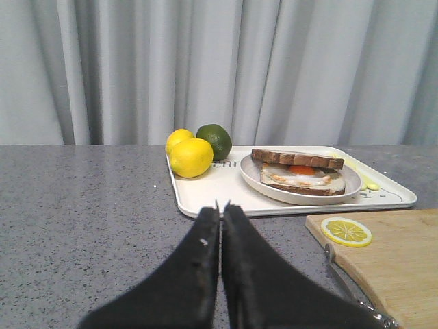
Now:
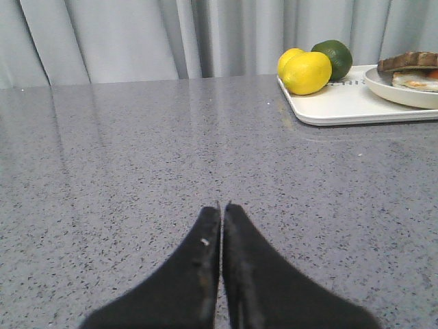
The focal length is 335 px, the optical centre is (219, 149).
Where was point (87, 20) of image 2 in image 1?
out of view
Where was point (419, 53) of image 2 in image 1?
[280, 154]
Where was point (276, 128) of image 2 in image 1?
[158, 220]
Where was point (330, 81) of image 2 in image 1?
[212, 162]
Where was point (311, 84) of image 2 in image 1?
[194, 169]
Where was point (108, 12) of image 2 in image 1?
out of view
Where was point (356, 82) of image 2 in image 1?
[235, 164]
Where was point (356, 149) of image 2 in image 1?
hidden
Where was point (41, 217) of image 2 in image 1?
out of view
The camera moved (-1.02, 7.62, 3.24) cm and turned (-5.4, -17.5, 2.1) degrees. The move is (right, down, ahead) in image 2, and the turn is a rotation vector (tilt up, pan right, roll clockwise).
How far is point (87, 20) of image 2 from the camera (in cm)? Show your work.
In image 1: out of view, so can't triangulate
Depth by eye ≈ 67.2 cm
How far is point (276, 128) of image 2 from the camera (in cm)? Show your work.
In image 1: (158, 220)
Lens distortion: small
Without the rotation = (158, 220) rotated by (5.4, 17.5, -2.1) degrees = (263, 187)
Shift in y = 187 − 128 = 59 px
Pixels from centre = 187 − 149 = 38 px
Depth = (focal length × move down − pixels from centre × move ahead) / shift = (335 × 7.62 − 38 × 3.24) / 59 = (2552.7 − 123.12) / 59 = 2429.58 / 59 = 41.2 cm
